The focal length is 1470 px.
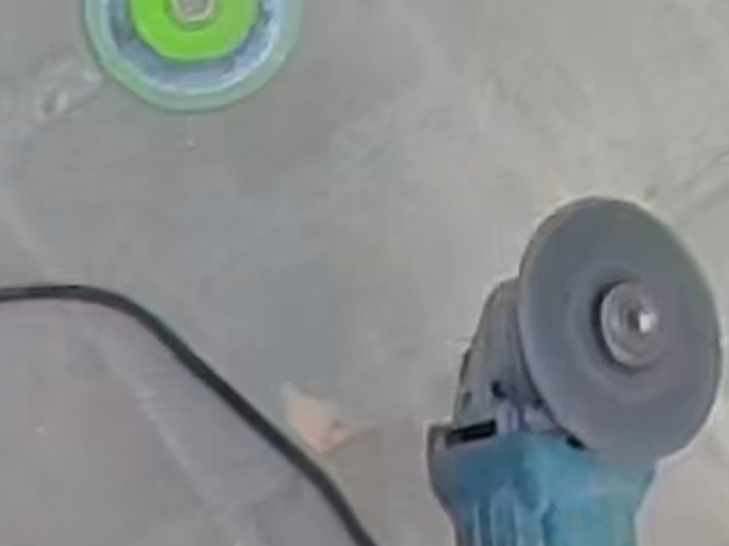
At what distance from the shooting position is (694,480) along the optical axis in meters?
0.718

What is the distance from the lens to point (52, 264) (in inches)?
27.75

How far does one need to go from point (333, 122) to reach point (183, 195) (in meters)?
0.080

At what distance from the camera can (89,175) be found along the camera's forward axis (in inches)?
28.00

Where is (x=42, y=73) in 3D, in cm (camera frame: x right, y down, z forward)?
(-15.8, -9.9, 71.9)

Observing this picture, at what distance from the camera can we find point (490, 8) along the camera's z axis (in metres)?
0.734

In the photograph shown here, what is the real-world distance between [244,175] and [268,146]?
1.8 cm

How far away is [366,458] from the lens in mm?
707

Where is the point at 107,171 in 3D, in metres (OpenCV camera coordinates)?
(-0.125, -0.050, 0.713)

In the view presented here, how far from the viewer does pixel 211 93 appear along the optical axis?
0.721m

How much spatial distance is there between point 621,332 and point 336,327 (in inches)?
8.09

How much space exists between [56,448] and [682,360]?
0.308 meters

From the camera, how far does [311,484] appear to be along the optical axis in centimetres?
70.5

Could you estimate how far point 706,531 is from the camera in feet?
2.324

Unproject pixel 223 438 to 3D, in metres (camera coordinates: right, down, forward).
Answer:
(-0.068, 0.080, 0.709)

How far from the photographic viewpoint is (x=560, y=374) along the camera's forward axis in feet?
1.746
